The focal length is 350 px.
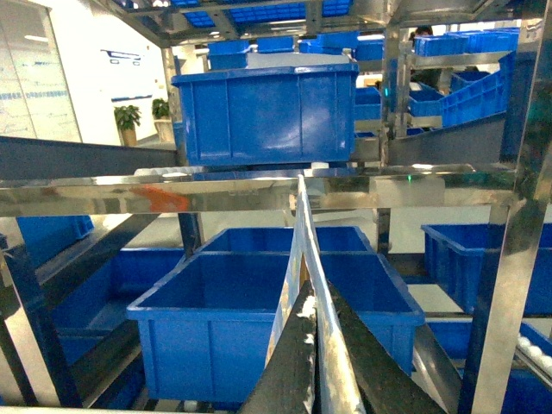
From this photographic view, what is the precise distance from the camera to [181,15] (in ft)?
3.024

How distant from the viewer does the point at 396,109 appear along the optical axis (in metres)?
1.000

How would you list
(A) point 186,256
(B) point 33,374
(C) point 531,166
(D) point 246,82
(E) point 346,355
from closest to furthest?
(E) point 346,355 < (C) point 531,166 < (B) point 33,374 < (D) point 246,82 < (A) point 186,256

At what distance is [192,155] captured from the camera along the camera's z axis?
0.683m

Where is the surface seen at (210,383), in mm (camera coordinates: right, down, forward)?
(-120, 278, 562)

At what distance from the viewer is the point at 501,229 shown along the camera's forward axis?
1.230 ft

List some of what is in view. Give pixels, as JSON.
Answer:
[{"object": "gift bag", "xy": [299, 228]}]

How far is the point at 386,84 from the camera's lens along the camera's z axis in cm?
97.7

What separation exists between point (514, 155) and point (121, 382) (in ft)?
2.536

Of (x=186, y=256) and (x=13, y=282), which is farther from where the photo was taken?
(x=186, y=256)

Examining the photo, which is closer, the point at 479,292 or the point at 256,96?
the point at 479,292

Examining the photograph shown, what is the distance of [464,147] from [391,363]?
1.697 ft

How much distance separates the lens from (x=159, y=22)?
35.37 inches

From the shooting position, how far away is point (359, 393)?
6.4cm

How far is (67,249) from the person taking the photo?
27.54 inches

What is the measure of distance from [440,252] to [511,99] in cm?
72.4

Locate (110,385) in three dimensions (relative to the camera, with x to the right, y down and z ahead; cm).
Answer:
(-33.7, 33.5, 66.7)

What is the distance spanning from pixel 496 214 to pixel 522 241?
38mm
